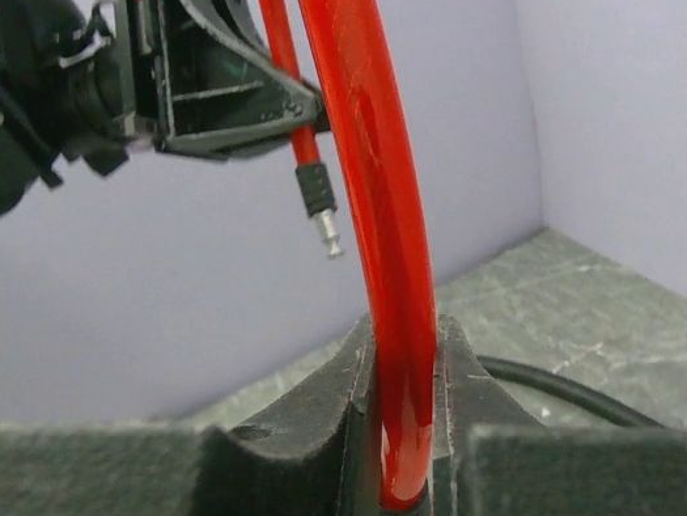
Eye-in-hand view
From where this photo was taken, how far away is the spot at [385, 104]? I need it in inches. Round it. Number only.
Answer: 4
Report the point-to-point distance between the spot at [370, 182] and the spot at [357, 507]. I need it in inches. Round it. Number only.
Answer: 2
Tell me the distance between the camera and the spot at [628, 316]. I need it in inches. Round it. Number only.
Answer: 29
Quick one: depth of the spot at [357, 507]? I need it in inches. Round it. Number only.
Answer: 3
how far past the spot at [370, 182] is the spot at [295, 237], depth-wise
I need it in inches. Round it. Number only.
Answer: 29
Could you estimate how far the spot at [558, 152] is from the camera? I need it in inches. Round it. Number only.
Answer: 34
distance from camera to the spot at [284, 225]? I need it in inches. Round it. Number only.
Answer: 33
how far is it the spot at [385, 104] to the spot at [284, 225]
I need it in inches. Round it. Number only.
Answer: 29
